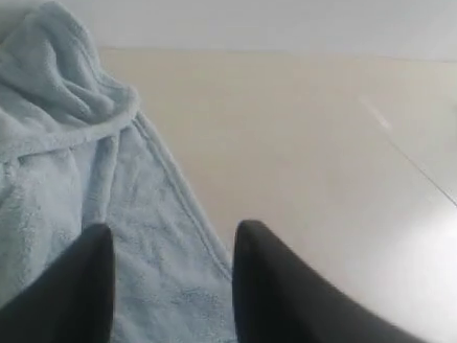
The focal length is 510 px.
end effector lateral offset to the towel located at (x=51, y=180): 10.9 cm left
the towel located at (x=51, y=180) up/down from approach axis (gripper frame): 11.6 cm down
